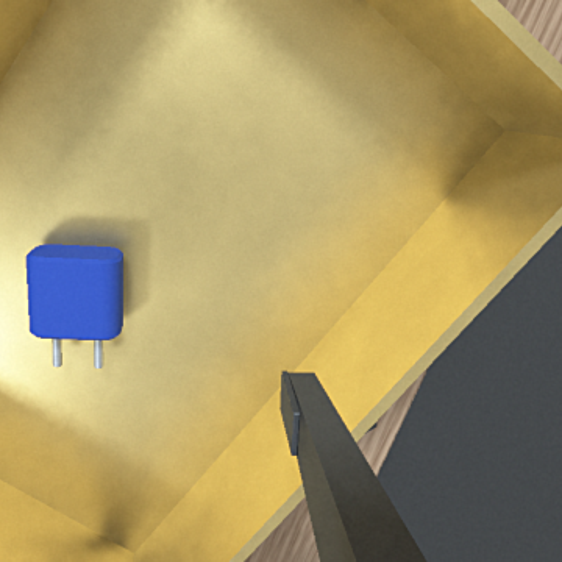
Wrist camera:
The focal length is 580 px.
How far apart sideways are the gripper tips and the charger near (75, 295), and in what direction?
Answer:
It comes to 1.3 inches left.
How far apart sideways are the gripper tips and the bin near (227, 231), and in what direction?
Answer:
It comes to 1.3 inches right.
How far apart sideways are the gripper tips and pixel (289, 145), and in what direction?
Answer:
It comes to 2.4 inches right.
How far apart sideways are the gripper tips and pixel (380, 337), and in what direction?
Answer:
It comes to 3.7 inches right.
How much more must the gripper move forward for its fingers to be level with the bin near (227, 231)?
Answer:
Close to 4.8 inches.
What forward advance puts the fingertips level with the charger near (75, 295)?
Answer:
The charger near (75, 295) is 3.8 inches ahead.
